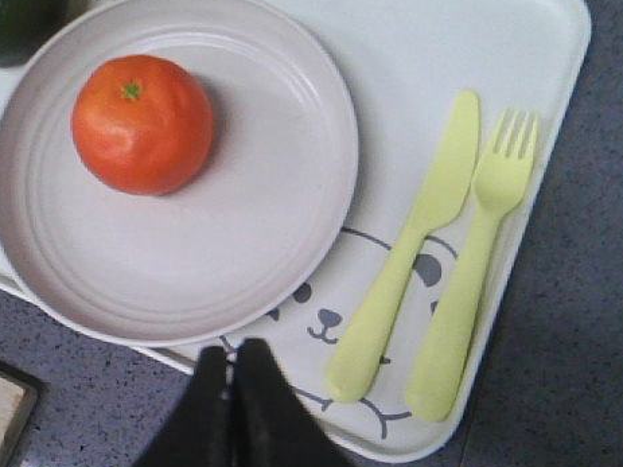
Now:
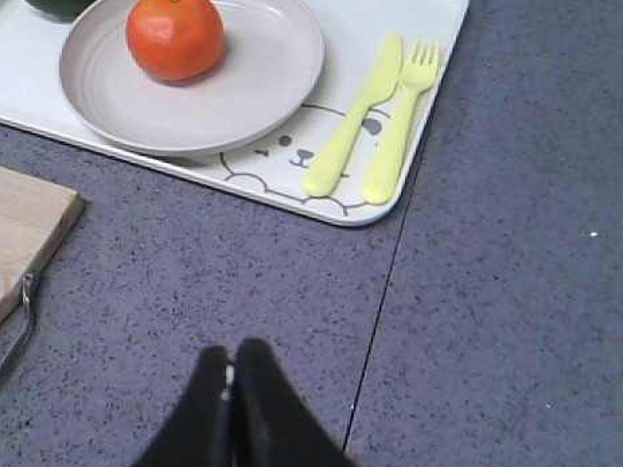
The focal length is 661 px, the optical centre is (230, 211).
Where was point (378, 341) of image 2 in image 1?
out of view
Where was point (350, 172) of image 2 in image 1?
[393, 355]
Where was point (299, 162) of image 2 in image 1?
[321, 332]
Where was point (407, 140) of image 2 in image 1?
[479, 305]
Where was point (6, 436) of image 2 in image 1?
out of view
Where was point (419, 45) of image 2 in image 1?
[506, 119]
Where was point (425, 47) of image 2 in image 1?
[517, 124]
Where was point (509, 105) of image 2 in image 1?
out of view
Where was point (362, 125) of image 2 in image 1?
[414, 268]
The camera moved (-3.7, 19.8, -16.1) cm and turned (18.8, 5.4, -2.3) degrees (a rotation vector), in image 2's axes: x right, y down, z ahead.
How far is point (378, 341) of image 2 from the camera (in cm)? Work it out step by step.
Same point in image 1: out of view, so can't triangulate
Depth ≈ 37.9 cm
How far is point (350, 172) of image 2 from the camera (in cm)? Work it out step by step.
Same point in image 1: (393, 355)
Lens distortion: small
With the camera's turn undone = (393, 355) rotated by (-18.8, -5.4, 2.3) degrees = (334, 610)
Shift in y = 610 − 172 = 438 px
Pixels from centre = 610 − 211 = 399 px
Depth = (focal length × move down − pixels from centre × move ahead) ÷ shift = (661 × 19.8 − 399 × (-16.1)) ÷ 438 = (13087.8 − (-6423.9)) ÷ 438 = 19511.7 ÷ 438 = 44.5 cm
